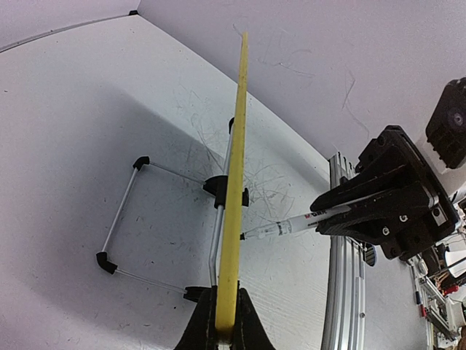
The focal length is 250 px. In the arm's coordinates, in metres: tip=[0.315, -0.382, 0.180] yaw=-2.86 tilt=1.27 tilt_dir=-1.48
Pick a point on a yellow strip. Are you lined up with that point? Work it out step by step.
Yellow strip: pixel (227, 292)
Where the gripper would land if lowered straight down: (134, 328)
Gap right in the picture ≈ -0.014 m (measured in the arm's xy plane; from this camera angle, the point appears right of the landing spot)
Gap up in the picture ≈ -0.005 m (measured in the arm's xy plane; from this camera angle, the point appears above the landing spot)
Picture right, in the arm's axes = (cos(yaw), sin(yaw)) = (cos(-2.86), sin(-2.86)) = (-0.961, -0.278)
Picture up, in the arm's axes = (-sin(yaw), cos(yaw)) = (0.278, -0.961)
Move = gap right * picture right + gap up * picture up = -0.014 * (-0.961, -0.278) + (-0.005) * (0.278, -0.961) = (0.012, 0.009) m
Goal = tip + move = (0.315, -0.382) + (0.012, 0.009) = (0.327, -0.373) m
Distance to move = sqrt(0.012^2 + 0.009^2) = 0.015 m
Lined up (within 0.02 m)? 0.015 < 0.02, so yes
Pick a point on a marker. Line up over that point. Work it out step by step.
Marker: pixel (300, 222)
Where the gripper would land if lowered straight down: (134, 328)
Gap right in the picture ≈ 0.054 m
Gap up in the picture ≈ 0.053 m
Picture right, in the arm's axes = (cos(yaw), sin(yaw)) = (cos(-2.86), sin(-2.86)) = (-0.961, -0.278)
Picture up, in the arm's axes = (-sin(yaw), cos(yaw)) = (0.278, -0.961)
Move = gap right * picture right + gap up * picture up = 0.054 * (-0.961, -0.278) + 0.053 * (0.278, -0.961) = (-0.037, -0.066) m
Goal = tip + move = (0.315, -0.382) + (-0.037, -0.066) = (0.278, -0.448) m
Distance to move = sqrt((-0.037)^2 + (-0.066)^2) = 0.076 m
Lined up to begin with (within 0.02 m)? 0.076 >= 0.02, so no
